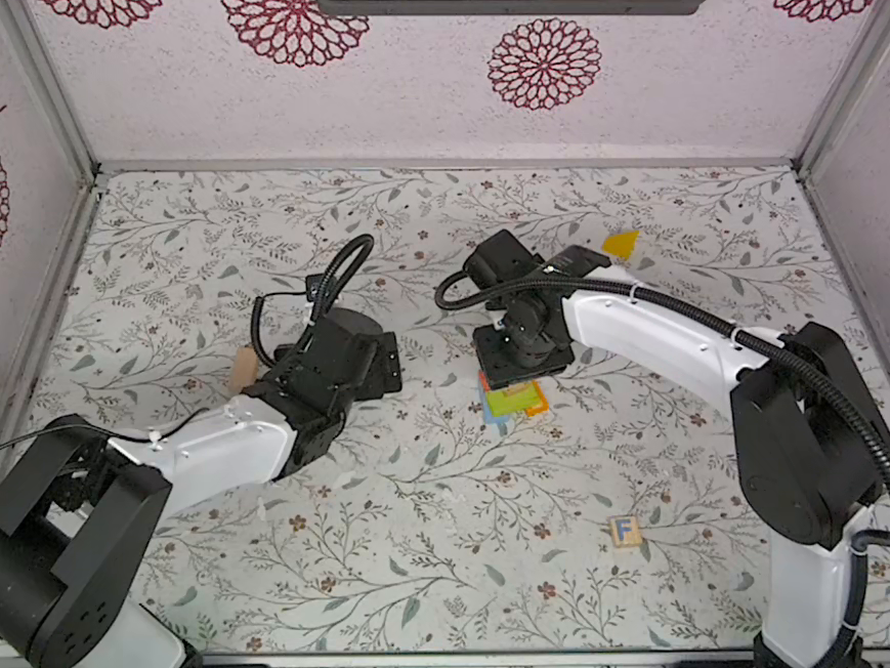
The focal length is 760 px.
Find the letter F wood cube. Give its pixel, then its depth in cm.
(625, 532), 85.7 cm
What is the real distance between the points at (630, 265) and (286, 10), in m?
0.613
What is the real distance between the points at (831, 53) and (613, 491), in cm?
73.0
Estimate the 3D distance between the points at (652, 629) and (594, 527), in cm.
11.6
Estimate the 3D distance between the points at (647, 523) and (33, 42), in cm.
102.3
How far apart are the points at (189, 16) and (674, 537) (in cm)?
91.8
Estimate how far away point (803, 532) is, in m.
0.518
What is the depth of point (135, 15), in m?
1.069
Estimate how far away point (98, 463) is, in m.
0.501
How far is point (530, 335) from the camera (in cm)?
70.6
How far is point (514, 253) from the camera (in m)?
0.761
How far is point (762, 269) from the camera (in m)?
1.120
